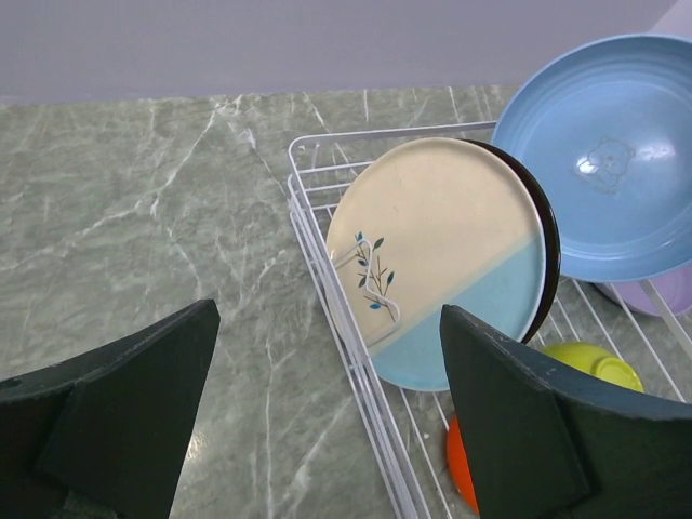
**Question:** sideways offset the blue plate @ <599, 124> vs gripper
**Answer:** Right 0.224 m.

**Question:** Does the cream plate @ <446, 213> lie left or right of the jaws?
**Answer:** Right.

**Question:** Does the TCP fall short of the blue plate @ <599, 124> after 0.5 m along its heading?
**Answer:** No.

**Question:** Say the depth of the cream plate @ <446, 213>.
**Answer:** 0.341 m.

